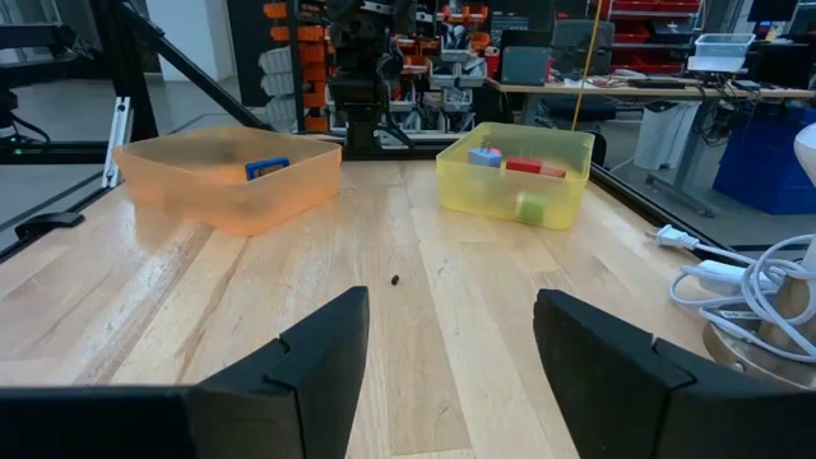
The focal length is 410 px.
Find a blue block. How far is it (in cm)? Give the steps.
Pixel: (486, 153)
Edge pixels: (470, 154), (501, 159)
Span in the image = sqrt((501 - 470)**2 + (159 - 154)**2) = 31 px
Actual span ~ 4.5 cm
Depth = focal length * actual span / span in the image = 410 * 4.5 / 31 = 59.5 cm
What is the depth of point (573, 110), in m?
2.687
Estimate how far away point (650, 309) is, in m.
0.360
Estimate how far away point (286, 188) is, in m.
0.483
